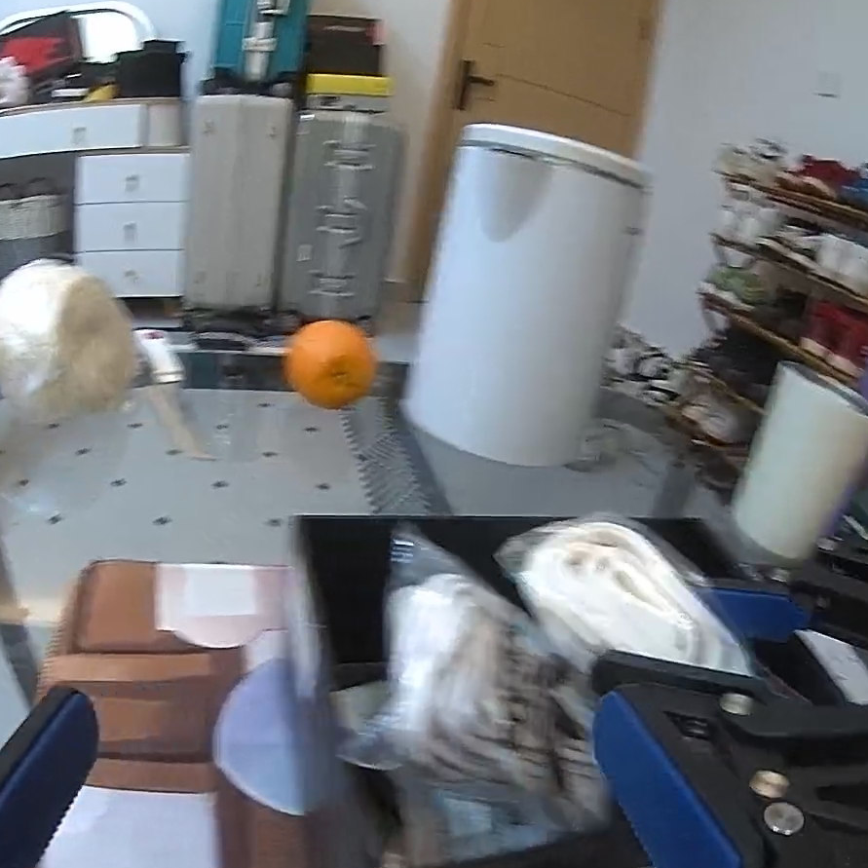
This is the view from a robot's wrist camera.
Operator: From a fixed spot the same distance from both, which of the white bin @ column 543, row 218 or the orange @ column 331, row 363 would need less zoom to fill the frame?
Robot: the white bin
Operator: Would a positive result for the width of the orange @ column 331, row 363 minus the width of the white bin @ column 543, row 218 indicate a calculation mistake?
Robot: yes
